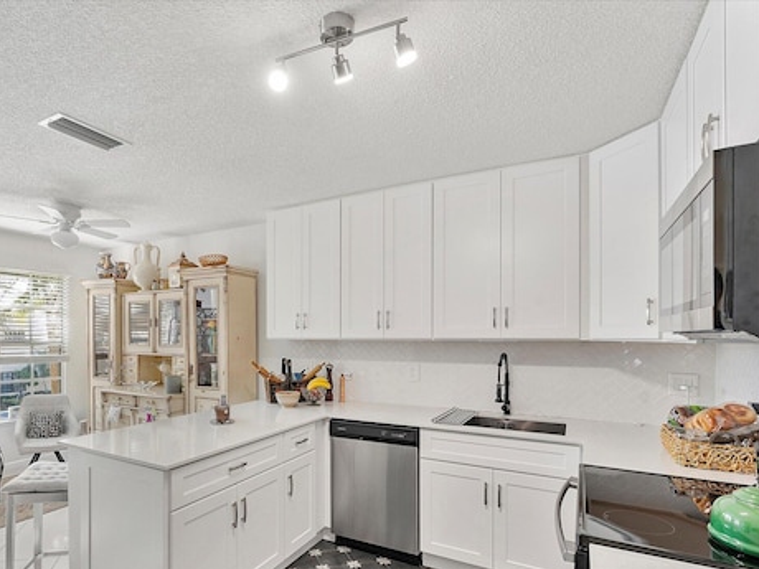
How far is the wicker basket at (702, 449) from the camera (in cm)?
177.1
